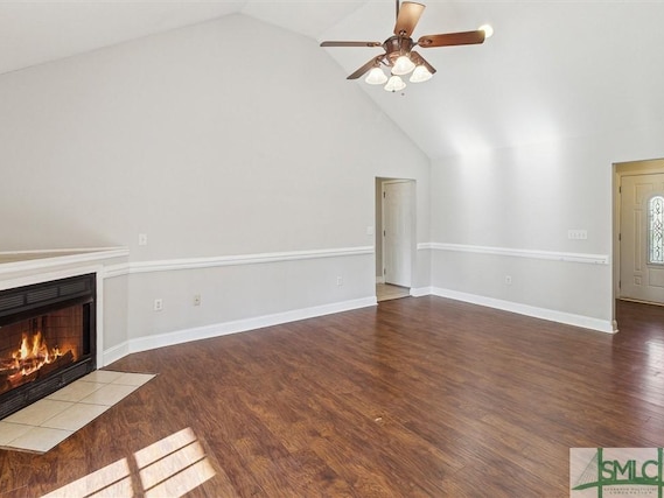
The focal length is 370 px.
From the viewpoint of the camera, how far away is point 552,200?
506cm

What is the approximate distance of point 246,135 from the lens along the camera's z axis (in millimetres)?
4442

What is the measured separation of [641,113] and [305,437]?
4.72m

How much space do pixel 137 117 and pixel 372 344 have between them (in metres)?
3.48

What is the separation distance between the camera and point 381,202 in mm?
7516

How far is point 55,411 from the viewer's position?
8.42 feet

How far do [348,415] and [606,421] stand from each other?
1.74 m

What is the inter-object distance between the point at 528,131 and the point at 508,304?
251 centimetres

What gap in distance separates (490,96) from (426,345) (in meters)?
3.27

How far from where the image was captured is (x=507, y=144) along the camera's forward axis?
548 centimetres

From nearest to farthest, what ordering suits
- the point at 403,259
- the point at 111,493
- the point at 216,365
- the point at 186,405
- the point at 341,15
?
the point at 111,493 → the point at 186,405 → the point at 216,365 → the point at 341,15 → the point at 403,259

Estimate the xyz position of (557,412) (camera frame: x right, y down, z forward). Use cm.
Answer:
(160, 116, 268)

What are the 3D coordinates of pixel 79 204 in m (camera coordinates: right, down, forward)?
(-2.40, -0.42, 3.38)

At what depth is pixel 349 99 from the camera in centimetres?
547

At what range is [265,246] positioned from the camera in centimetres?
468

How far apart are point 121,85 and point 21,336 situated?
248 centimetres

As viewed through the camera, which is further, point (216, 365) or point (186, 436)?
point (216, 365)

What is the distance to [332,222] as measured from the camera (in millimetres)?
5337

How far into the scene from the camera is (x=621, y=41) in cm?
350

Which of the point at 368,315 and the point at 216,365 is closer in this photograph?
the point at 216,365

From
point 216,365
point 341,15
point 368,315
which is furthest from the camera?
point 368,315

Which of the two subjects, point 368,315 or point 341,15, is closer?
point 341,15

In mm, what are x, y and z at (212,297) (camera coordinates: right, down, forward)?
(-1420, 584, 4285)
